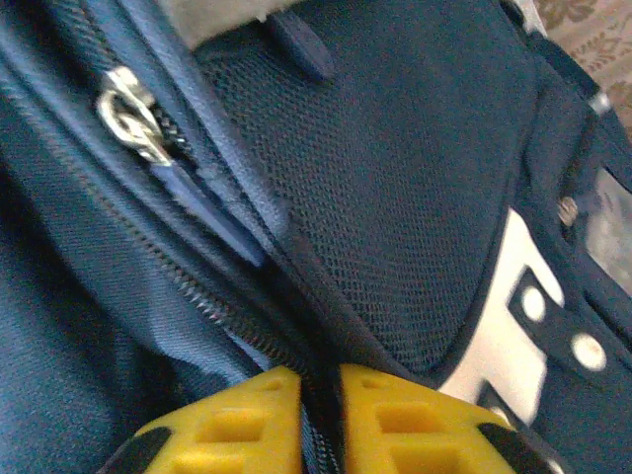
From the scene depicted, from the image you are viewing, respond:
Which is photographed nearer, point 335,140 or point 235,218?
point 235,218

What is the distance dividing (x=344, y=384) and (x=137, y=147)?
62 mm

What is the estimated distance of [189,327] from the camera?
87mm

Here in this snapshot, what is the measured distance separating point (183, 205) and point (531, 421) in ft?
0.47

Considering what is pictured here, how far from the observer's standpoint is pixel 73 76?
69mm

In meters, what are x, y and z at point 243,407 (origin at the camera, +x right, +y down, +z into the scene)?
(-0.014, 0.031, 0.070)

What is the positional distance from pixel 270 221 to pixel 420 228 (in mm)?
59

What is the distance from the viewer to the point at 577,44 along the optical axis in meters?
0.39

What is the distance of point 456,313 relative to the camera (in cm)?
12.1

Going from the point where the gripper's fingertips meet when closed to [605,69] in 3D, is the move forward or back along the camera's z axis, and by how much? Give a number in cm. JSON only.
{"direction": "forward", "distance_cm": 27.9}

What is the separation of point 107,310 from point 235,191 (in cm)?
4.7

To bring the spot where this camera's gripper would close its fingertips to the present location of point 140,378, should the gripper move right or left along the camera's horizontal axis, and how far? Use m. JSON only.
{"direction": "left", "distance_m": 0.043}

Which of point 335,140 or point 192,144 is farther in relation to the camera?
point 335,140

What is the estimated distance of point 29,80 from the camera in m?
0.07

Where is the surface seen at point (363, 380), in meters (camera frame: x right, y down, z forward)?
(0.009, 0.030, 0.079)

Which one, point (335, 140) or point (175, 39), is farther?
point (335, 140)

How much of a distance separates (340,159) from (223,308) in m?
0.05

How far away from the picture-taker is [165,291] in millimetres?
87

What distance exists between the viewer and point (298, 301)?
0.270 ft

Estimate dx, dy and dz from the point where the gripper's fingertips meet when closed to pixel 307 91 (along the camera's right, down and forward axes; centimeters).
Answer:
(-0.4, -7.2, 0.2)

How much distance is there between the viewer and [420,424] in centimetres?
7.1

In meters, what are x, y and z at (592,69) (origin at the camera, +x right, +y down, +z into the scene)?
(0.274, -0.167, 0.382)

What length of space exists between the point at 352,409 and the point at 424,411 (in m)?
0.01

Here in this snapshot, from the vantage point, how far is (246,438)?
6.9 cm

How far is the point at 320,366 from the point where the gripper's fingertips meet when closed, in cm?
1.2
